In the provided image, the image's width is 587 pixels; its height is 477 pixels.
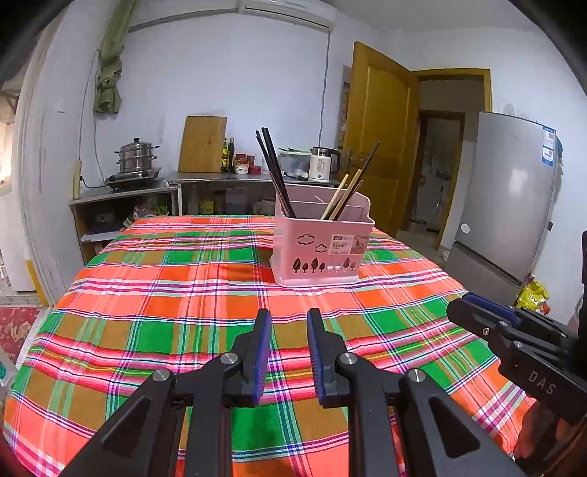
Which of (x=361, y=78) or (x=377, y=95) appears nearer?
(x=361, y=78)

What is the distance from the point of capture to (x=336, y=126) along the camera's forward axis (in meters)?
1.772

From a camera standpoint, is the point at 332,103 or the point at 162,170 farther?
the point at 332,103

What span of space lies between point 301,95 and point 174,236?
1741mm

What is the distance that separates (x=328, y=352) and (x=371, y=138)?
1891mm

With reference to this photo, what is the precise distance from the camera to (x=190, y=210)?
150.3 cm

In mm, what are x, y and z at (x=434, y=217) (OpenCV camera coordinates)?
(2664, -726, 3520)

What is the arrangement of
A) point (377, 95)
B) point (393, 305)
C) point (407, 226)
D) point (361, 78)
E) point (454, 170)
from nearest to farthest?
point (393, 305) < point (361, 78) < point (377, 95) < point (454, 170) < point (407, 226)

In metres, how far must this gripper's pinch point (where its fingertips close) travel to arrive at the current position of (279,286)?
0.219

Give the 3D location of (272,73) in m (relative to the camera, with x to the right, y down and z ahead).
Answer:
(-0.148, -1.474, 1.373)

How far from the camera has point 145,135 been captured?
1248 millimetres

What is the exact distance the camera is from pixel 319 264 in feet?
1.144

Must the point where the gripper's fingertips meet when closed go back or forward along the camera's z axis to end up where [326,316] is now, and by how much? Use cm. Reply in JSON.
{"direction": "forward", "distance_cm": 16.1}

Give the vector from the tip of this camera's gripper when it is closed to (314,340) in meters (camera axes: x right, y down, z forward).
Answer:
(0.010, 0.001, -0.038)

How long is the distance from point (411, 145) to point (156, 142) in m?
2.210

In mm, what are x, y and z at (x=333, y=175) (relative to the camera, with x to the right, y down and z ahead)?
(324, -625, 1634)

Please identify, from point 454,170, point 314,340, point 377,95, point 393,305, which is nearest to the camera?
point 314,340

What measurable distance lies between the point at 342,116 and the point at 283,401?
2167mm

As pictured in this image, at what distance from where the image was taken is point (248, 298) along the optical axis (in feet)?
0.999

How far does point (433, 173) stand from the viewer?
3221mm

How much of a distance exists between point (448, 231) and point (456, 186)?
2.112 feet

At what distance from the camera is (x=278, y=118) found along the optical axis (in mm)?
1578

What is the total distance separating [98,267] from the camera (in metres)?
0.302

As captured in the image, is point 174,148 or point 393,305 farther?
point 174,148

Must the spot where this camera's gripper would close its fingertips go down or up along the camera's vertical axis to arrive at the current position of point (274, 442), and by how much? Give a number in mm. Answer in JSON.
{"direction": "down", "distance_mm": 115}

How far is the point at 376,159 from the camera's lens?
1.660m

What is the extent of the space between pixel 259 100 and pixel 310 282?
67.14 inches
